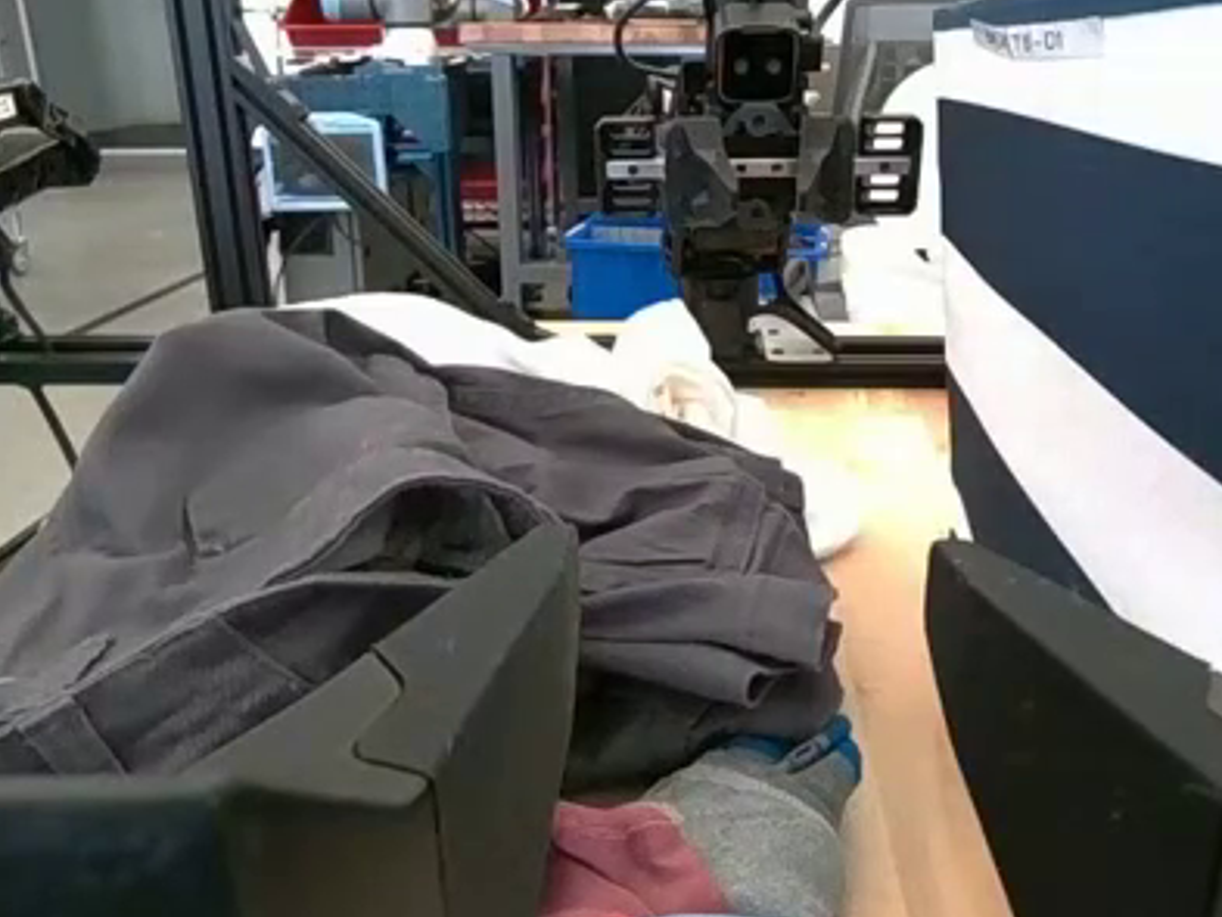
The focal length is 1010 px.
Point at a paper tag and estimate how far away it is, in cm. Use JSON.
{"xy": [1055, 38], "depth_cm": 26.4}
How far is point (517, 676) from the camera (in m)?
0.07
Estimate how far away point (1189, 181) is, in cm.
20.3
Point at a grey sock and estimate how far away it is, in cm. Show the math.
Pixel: (760, 800)
Opposite edges: (647, 799), (835, 827)
Size in pixels = sqrt((835 - 647)^2 + (827 - 799)^2) = 190 px
True size: about 5.5 cm
Depth = focal length * true size / size in pixels = 1010 * 5.5 / 190 = 29.2 cm
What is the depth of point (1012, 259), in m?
0.32
